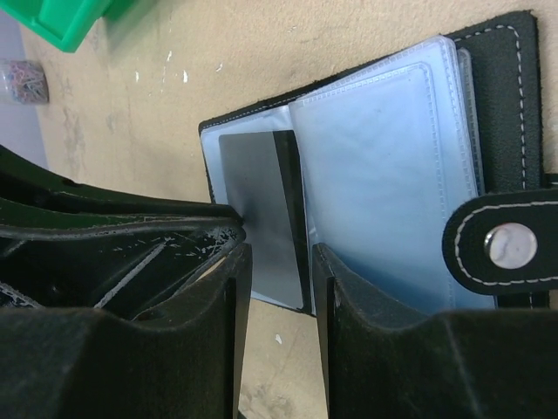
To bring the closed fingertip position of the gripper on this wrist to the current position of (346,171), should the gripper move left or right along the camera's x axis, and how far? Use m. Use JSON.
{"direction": "right", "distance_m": 0.023}

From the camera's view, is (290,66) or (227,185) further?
(227,185)

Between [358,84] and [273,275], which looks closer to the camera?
[358,84]

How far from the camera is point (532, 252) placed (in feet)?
0.235

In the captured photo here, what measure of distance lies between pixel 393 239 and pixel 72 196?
0.136 metres

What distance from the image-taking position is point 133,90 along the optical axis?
261mm

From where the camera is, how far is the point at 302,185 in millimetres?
142

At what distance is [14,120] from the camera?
1.774ft

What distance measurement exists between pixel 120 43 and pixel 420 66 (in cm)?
25.0

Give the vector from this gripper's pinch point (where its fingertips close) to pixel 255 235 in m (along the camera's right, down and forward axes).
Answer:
(-0.014, -0.005, 0.025)

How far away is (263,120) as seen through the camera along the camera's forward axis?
15.1cm

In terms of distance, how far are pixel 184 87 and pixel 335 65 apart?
11.6cm

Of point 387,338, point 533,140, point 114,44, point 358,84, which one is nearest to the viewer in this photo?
point 387,338

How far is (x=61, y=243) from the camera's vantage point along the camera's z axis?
13.2 centimetres

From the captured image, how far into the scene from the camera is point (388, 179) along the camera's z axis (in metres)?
0.110

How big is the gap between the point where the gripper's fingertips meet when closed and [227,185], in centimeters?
5.3

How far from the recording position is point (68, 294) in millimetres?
143

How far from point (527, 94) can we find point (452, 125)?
0.059 feet

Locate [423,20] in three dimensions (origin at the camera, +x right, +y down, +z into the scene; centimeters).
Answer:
(4.2, -5.8, 10.2)

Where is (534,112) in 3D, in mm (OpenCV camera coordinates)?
(62, -25, 84)

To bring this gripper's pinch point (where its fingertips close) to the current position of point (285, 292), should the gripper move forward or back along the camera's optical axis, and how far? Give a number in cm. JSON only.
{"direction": "forward", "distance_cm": 2.0}

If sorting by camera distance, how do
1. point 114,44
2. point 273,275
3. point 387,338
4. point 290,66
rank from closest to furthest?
point 387,338
point 290,66
point 273,275
point 114,44

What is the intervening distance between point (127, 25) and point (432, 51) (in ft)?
0.775

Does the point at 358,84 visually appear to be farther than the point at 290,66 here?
No

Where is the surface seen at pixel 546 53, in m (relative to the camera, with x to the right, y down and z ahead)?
(0.065, -0.040, 0.084)

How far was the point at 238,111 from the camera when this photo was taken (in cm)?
17.4

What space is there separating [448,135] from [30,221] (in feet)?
0.472
